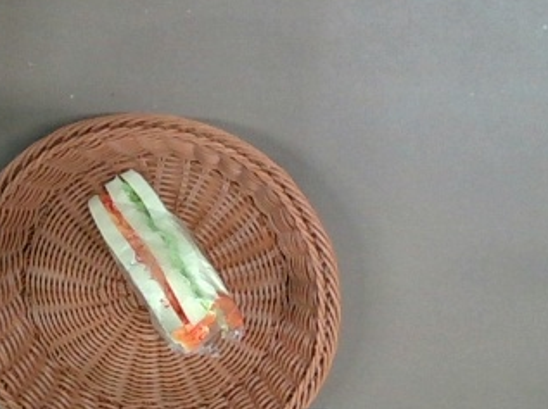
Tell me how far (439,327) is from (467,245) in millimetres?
71

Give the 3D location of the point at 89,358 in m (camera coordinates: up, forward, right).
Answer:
(-0.129, 0.561, -0.156)

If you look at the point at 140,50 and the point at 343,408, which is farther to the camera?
the point at 343,408

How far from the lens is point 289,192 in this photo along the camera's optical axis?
0.49m

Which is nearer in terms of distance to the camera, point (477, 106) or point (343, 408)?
point (477, 106)

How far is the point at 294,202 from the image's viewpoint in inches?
19.44

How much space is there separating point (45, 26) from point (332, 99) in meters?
0.24

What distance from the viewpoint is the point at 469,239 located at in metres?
0.56

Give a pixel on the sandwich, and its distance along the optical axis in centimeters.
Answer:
[165, 287], 44.2 centimeters

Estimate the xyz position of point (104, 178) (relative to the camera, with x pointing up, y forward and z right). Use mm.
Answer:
(21, 532, -137)

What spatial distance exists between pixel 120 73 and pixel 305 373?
0.27 meters

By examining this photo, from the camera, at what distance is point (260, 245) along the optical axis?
1.777ft

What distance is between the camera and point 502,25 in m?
0.53

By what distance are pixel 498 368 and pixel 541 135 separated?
0.20 meters

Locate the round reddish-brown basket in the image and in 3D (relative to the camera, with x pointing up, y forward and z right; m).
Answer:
(35, 380), at (-0.144, 0.542, -0.196)

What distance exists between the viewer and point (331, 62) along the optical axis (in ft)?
1.73

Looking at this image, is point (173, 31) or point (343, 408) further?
point (343, 408)

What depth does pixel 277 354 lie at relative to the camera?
1.800 ft

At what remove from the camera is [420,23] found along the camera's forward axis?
1.713 ft
